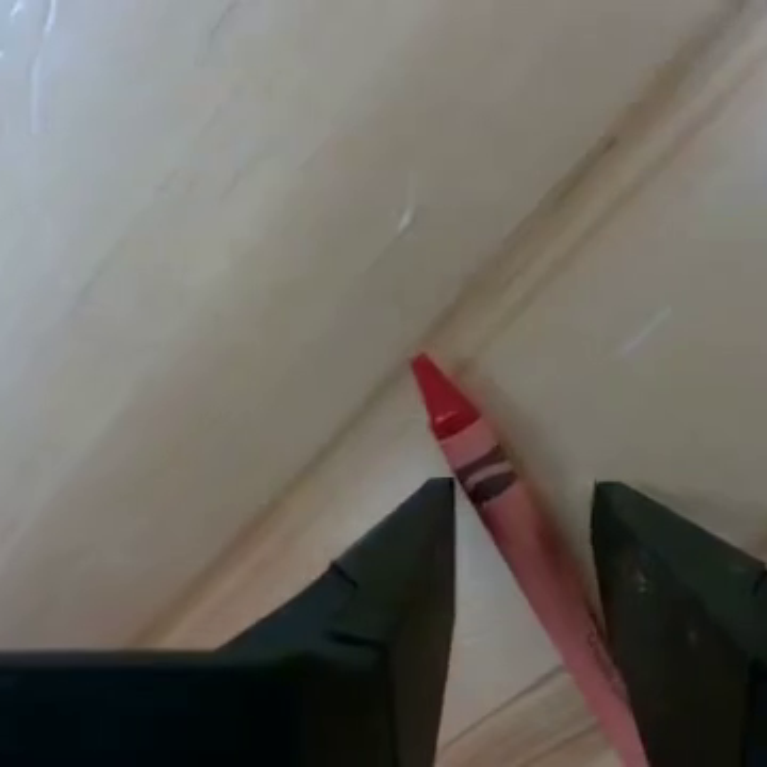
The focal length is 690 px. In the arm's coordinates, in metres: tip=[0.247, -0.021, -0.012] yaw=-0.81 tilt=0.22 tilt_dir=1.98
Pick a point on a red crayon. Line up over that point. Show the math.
Red crayon: at (525, 533)
Where the gripper would land: (530, 510)
Gap right in the image ≈ -0.001 m
Gap up in the image ≈ -0.003 m
Image right, in the arm's axes = (cos(yaw), sin(yaw)) = (cos(-0.81), sin(-0.81)) = (0.689, -0.724)
Image up, in the arm's axes = (-sin(yaw), cos(yaw)) = (0.724, 0.689)
Move = gap right * image right + gap up * image up = -0.001 * (0.689, -0.724) + (-0.003) * (0.724, 0.689) = (-0.003, -0.001) m
Goal = tip + move = (0.247, -0.021) + (-0.003, -0.001) = (0.244, -0.022) m
Length of the move = sqrt((-0.003)^2 + (-0.001)^2) = 0.003 m
Already lined up (within 0.02 m)? 0.003 < 0.02, so yes
